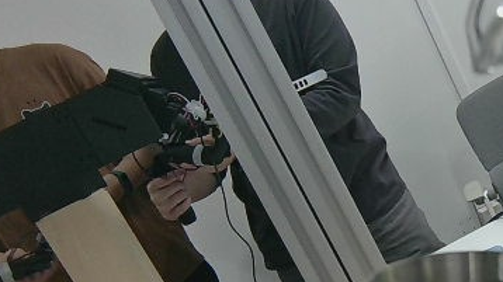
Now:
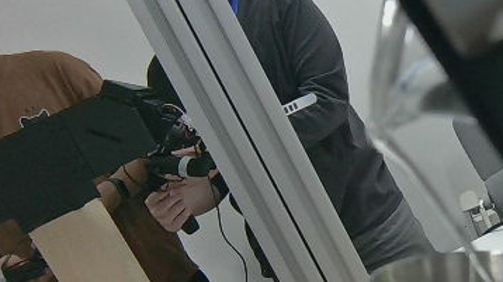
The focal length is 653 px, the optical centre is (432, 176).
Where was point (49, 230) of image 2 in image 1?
[56, 220]
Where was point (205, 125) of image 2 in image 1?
[217, 101]
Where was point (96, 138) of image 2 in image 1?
[101, 126]
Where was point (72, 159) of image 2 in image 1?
[78, 148]
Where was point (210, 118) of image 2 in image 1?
[221, 93]
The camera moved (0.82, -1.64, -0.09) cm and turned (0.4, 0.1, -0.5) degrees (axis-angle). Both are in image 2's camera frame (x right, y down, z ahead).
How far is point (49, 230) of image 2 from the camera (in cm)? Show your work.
Match in image 1: (56, 220)
Lens distortion: small
With the camera's turn undone = (56, 220) rotated by (-0.4, -0.1, 0.5) degrees = (54, 221)
Parallax in y = 221 − 230 = -9 px, too small to triangulate
Depth by eye ≈ 105.7 cm
